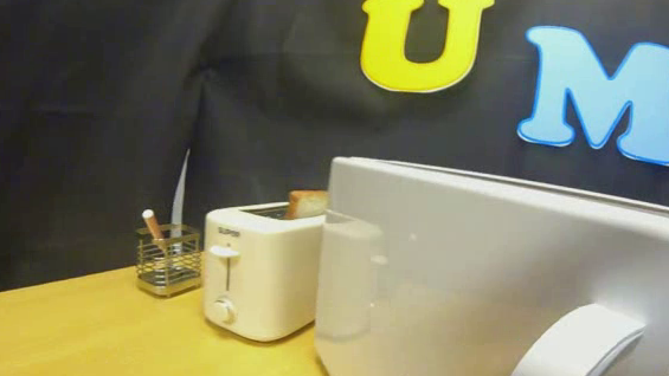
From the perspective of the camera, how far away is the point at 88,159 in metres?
0.840

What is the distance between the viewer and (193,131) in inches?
42.24

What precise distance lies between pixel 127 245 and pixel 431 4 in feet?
3.381

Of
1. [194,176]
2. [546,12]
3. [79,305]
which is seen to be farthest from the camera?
[194,176]

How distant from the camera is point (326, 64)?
924 millimetres

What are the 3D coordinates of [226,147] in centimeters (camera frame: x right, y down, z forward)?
(-29.2, -13.0, 101.8)

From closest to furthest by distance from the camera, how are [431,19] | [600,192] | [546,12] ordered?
[600,192] → [546,12] → [431,19]

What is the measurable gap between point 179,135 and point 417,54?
26.44 inches

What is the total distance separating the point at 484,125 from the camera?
72.8 cm

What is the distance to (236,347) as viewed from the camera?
410mm

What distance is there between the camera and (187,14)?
0.978m

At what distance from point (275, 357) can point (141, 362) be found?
156 mm

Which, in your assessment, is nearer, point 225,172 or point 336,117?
point 336,117

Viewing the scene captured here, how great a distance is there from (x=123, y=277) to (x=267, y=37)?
30.78 inches

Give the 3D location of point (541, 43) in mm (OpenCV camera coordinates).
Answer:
(406, -364, 674)

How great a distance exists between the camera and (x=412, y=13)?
83.4 centimetres

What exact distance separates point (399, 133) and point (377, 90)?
0.431 feet

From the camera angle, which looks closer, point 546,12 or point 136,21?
point 546,12

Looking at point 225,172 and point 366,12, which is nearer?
point 366,12

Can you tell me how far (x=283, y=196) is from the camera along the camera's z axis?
0.942m

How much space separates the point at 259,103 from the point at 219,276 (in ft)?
2.215

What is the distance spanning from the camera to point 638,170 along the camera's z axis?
564 millimetres

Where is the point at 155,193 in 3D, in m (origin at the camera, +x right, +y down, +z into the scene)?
(-0.497, 0.002, 0.999)
